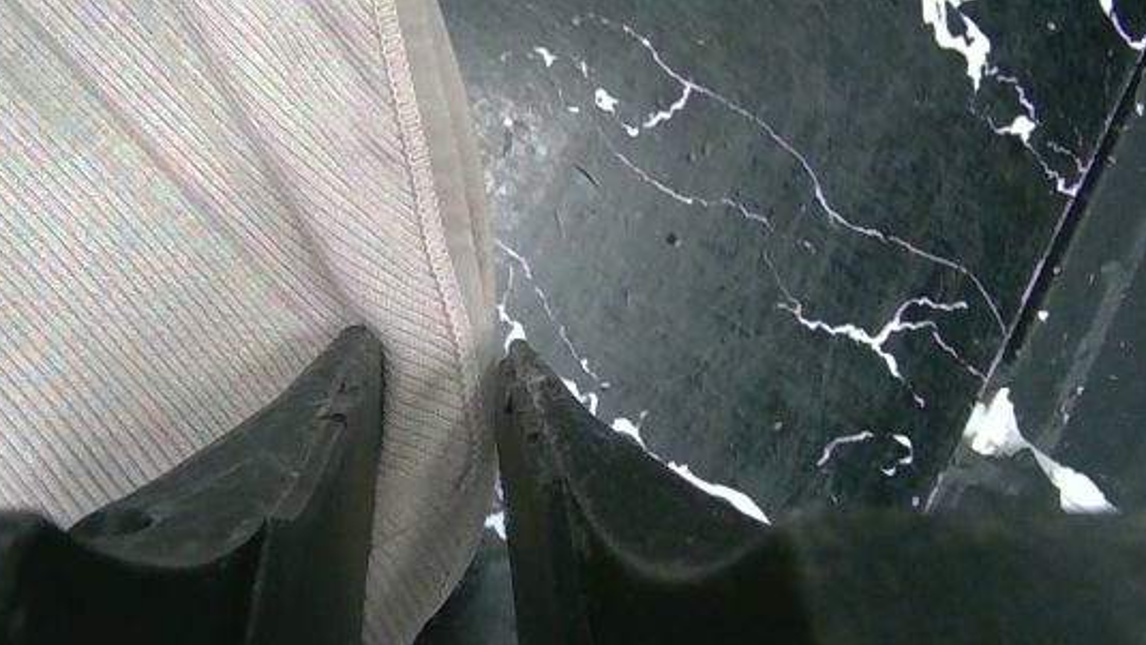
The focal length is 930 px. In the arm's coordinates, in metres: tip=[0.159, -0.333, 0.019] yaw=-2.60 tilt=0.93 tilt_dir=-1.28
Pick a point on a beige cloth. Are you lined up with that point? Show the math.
Beige cloth: at (16, 129)
Going straight down, the gripper lands at: (435, 356)
Offset right in the picture: about -0.062 m
Offset up in the picture: about 0.034 m
Picture right, in the arm's axes = (cos(yaw), sin(yaw)) = (cos(-2.60), sin(-2.60)) = (-0.857, -0.516)
Picture up, in the arm's axes = (-sin(yaw), cos(yaw)) = (0.516, -0.857)
Move = offset right * picture right + offset up * picture up = -0.062 * (-0.857, -0.516) + 0.034 * (0.516, -0.857) = (0.071, 0.003) m
Target = tip + move = (0.159, -0.333) + (0.071, 0.003) = (0.230, -0.330) m
Distance to move = sqrt(0.071^2 + 0.003^2) = 0.071 m
Lined up (within 0.02 m)? 0.071 >= 0.02, so no
